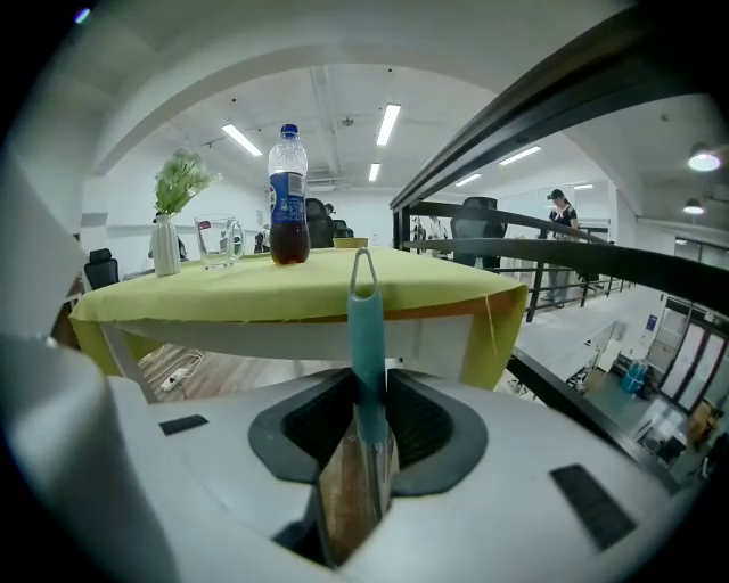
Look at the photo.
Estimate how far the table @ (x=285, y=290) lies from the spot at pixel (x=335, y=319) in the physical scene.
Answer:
3.9 cm
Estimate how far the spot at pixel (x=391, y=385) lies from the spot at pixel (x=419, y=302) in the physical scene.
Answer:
5.5 cm
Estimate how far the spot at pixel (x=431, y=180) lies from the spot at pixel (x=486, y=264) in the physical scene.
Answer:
129.6 cm
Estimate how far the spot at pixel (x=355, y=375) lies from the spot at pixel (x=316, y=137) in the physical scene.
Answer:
508.0 cm
